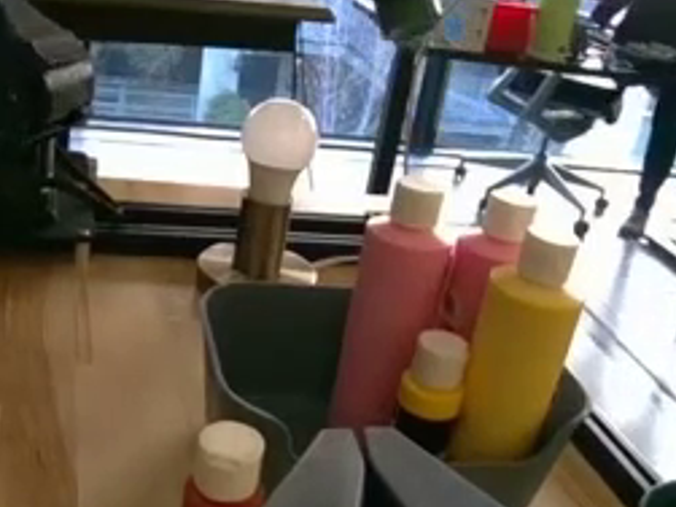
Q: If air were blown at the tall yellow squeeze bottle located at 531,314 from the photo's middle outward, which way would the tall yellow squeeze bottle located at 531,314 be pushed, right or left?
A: Right.
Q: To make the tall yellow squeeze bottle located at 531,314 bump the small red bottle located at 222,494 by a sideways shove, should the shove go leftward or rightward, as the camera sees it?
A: Leftward.
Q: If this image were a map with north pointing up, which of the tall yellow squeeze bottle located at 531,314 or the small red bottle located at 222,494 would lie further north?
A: The tall yellow squeeze bottle.
